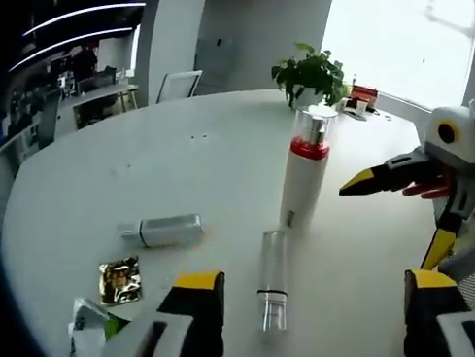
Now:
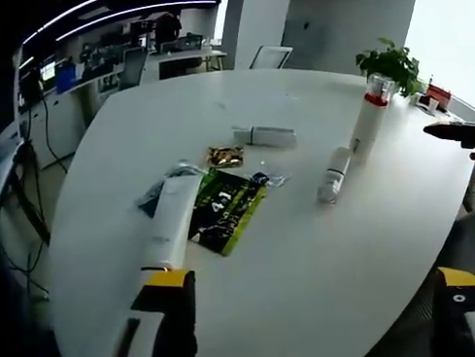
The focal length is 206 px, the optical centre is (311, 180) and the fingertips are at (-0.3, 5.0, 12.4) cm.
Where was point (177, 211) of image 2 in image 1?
out of view
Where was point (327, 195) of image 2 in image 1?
[273, 336]
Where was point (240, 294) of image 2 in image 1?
out of view
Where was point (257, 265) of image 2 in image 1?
out of view
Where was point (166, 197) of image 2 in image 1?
out of view
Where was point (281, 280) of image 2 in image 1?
out of view
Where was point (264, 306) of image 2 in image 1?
out of view
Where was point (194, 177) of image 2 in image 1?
[95, 331]
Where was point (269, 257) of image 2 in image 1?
out of view
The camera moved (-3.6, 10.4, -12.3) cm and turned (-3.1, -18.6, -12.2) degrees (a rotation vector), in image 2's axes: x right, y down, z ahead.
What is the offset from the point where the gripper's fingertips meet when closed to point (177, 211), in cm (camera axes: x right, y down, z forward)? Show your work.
In image 1: out of view, so can't triangulate
Depth by eye ~ 19.5 cm
Right of the camera ~ -15.3 cm
Down from the camera ~ 3.5 cm
From the fingertips = (right, down, depth) - fingertips = (-15.3, 3.5, 19.5) - (-0.3, 5.0, 12.4) = (-15.0, -1.5, 7.1) cm
Would the fingertips close on that exact spot? no
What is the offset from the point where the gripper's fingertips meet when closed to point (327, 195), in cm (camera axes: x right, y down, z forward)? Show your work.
In image 1: (273, 336)
Lens distortion: too large to triangulate
Depth by eye ~ 28.1 cm
Right of the camera = (x - centre x) * depth / focal length = (327 - 311) * 28.1 / 206 = 2.2 cm
Down from the camera = (y - centre y) * depth / focal length = (195 - 180) * 28.1 / 206 = 2.0 cm
From the fingertips = (right, down, depth) - fingertips = (2.2, 2.0, 28.1) - (-0.3, 5.0, 12.4) = (2.5, -3.0, 15.7) cm
Would the fingertips close on that exact spot? no
